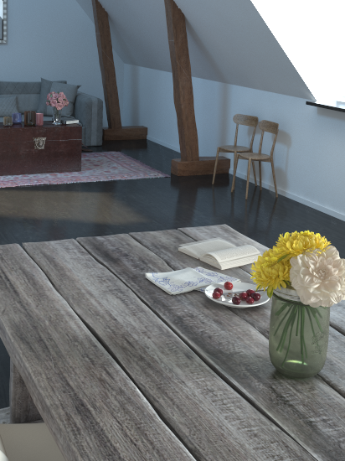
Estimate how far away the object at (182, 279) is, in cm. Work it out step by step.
Opposite edges: (145, 274), (211, 279)
True size ~ 22.1 cm
Apparent size = sqrt((211 - 145)**2 + (279 - 274)**2) = 66 px
Focal length ~ 740 px
Distance from the camera = focal length * true size / apparent size = 740 * 22.1 / 66 = 247.8 cm
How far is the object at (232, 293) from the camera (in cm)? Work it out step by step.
Opposite edges: (205, 290), (268, 298)
True size ~ 20.0 cm
Apparent size = sqrt((268 - 205)**2 + (298 - 290)**2) = 64 px
Distance from the camera = focal length * true size / apparent size = 740 * 20.0 / 64 = 231.2 cm
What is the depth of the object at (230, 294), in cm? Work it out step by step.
Opposite edges: (203, 291), (269, 299)
True size ~ 21.2 cm
Apparent size = sqrt((269 - 203)**2 + (299 - 291)**2) = 66 px
Distance from the camera = focal length * true size / apparent size = 740 * 21.2 / 66 = 237.7 cm
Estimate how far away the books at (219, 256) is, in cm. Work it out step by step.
Opposite edges: (181, 245), (256, 261)
True size ~ 28.4 cm
Apparent size = sqrt((256 - 181)**2 + (261 - 245)**2) = 77 px
Distance from the camera = focal length * true size / apparent size = 740 * 28.4 / 77 = 272.9 cm
